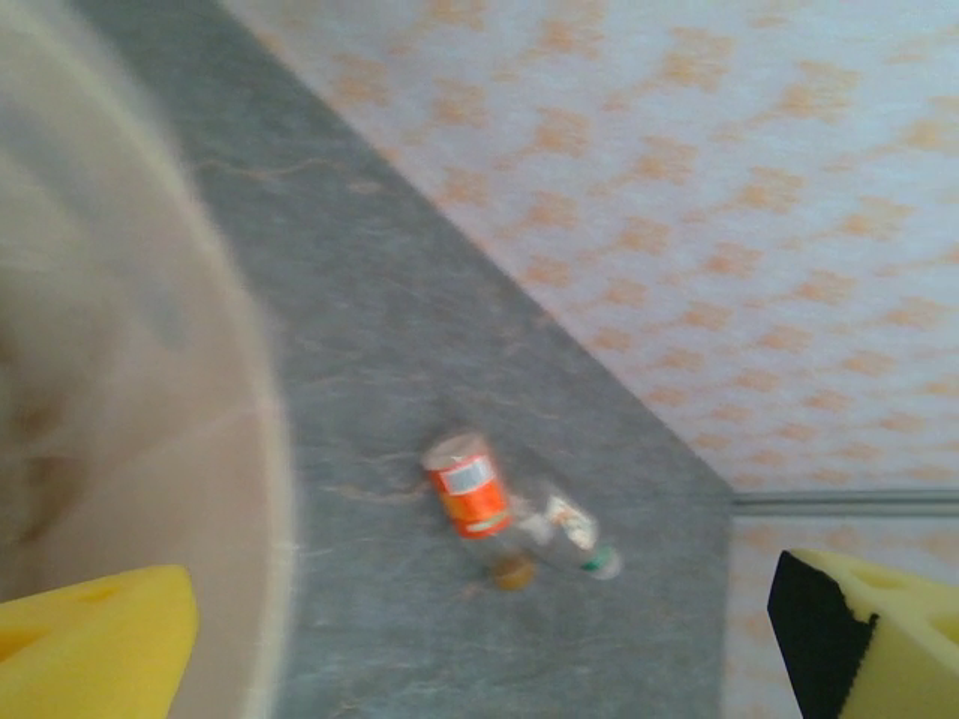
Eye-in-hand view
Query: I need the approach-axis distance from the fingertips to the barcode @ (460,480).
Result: 344 millimetres
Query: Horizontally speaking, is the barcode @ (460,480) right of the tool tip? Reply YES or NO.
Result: NO
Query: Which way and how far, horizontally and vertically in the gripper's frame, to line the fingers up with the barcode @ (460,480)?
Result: left: 16 millimetres, down: 243 millimetres
